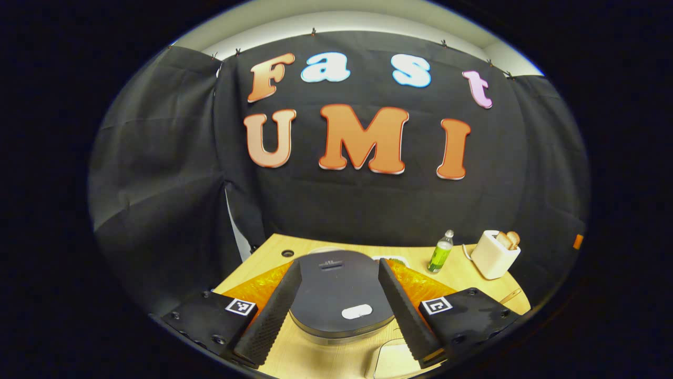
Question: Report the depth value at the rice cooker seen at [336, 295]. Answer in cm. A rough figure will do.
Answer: Roughly 25 centimeters.

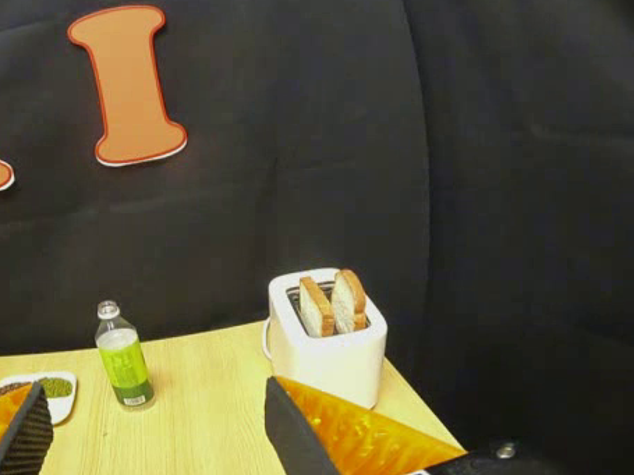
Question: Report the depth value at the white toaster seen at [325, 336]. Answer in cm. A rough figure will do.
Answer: Roughly 52 centimeters.

